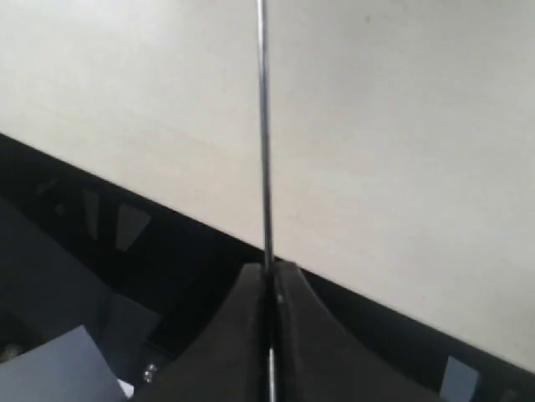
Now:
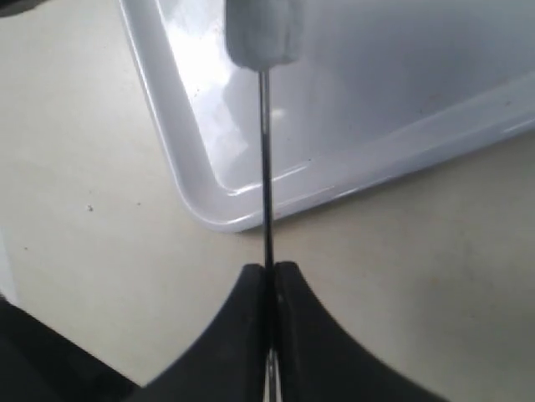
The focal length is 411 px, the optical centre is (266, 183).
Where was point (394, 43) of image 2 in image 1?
out of view
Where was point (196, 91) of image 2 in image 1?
out of view
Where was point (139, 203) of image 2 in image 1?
out of view
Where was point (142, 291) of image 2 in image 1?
[71, 73]
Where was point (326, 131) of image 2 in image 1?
out of view
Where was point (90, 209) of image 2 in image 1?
out of view
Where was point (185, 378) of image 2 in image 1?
on the gripper
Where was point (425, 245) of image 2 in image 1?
out of view
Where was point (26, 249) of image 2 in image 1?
out of view
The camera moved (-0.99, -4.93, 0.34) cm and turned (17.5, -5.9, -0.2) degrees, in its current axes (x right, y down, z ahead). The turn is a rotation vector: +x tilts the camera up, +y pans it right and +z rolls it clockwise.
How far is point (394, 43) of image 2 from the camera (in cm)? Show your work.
Same point in image 1: out of view, so can't triangulate
Depth by eye ≈ 16.7 cm
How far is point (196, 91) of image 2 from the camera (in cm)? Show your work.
Same point in image 1: out of view, so can't triangulate
Depth by eye ≈ 21.4 cm
